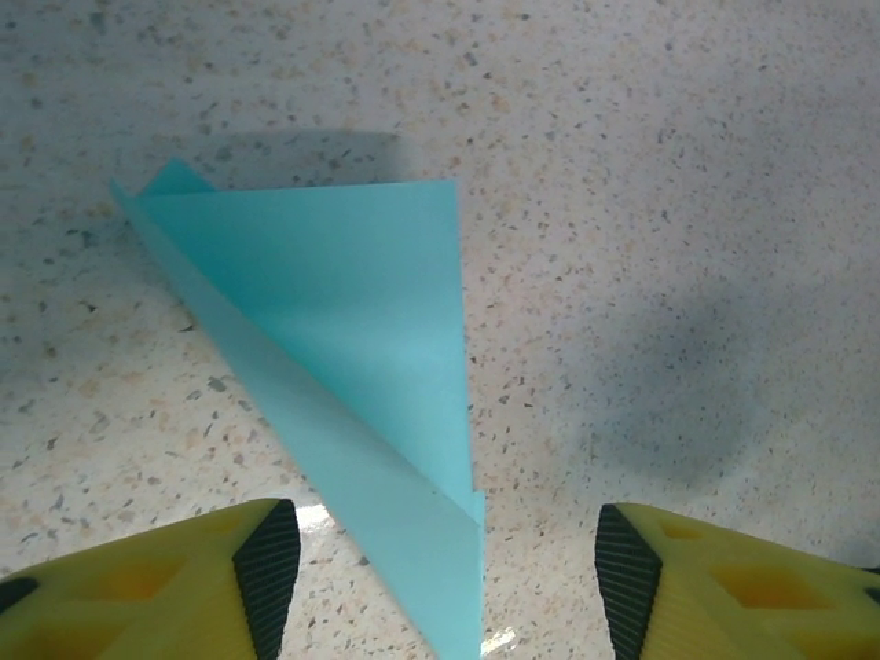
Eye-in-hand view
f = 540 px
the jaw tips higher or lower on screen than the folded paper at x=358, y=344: Lower.
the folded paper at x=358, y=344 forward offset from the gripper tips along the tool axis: 2.8 in.
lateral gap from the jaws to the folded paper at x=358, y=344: 1.1 in to the left.
